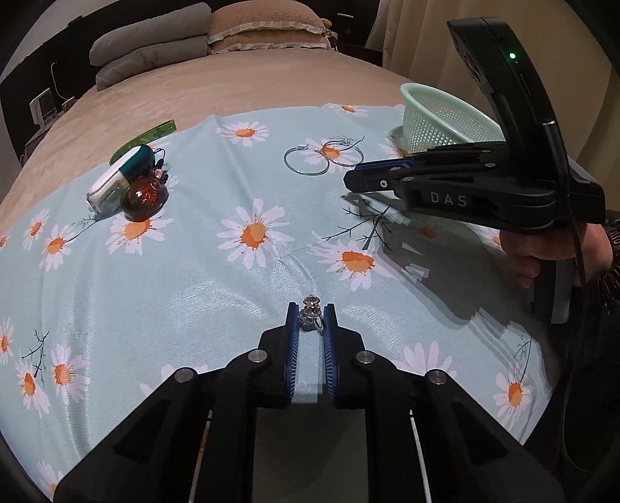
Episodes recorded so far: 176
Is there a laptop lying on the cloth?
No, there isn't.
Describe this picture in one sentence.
A black gripper holds a small shiny ornament above a light blue cloth with daisies, while a hand on the right holds another black gripper device.
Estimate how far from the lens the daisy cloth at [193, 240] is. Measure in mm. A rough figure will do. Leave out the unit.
155
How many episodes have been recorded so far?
So far, 176 episodes have been recorded.
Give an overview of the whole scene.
A light blue cloth printed with white and orange daisies is spread at the end of a bed, with folded bedding and pillows at the far end. On the cloth are thin metal rings, a pale green basket and a few small items including a round brown one. One black gripper holds a small shiny object at the front, and a person's hand holds a second one on the right.
